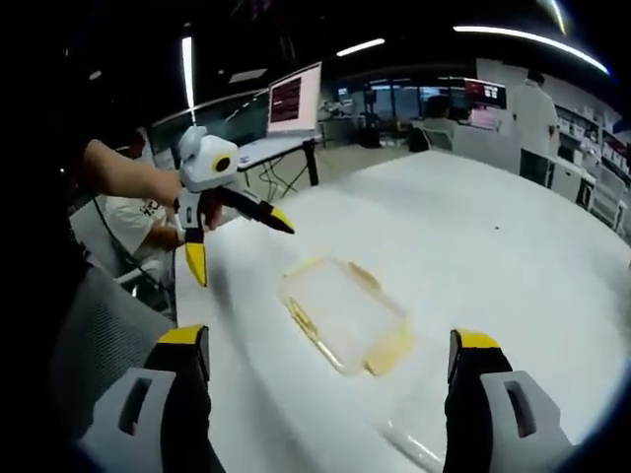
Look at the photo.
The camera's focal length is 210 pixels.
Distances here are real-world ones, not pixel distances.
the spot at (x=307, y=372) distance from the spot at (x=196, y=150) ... 0.29 m
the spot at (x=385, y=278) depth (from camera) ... 0.29 m
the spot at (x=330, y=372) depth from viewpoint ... 0.19 m
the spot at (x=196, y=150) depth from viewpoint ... 0.21 m
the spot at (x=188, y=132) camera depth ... 0.20 m
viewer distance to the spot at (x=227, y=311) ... 0.28 m
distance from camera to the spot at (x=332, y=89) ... 4.19 m
